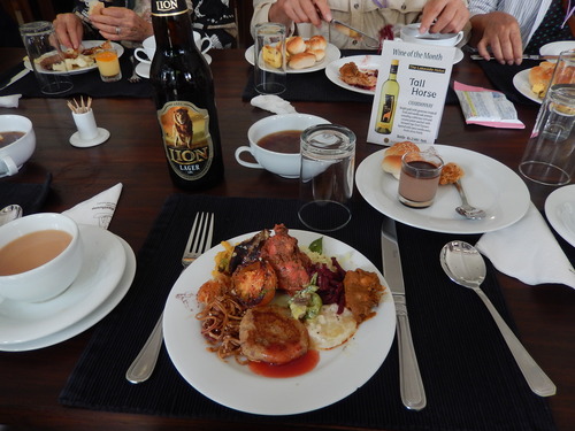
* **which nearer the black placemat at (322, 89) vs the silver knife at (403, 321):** silver knife
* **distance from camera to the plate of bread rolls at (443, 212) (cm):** 71.6
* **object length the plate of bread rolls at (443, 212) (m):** 0.225
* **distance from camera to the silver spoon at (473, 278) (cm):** 62.6
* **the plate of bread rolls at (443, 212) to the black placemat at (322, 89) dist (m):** 0.414
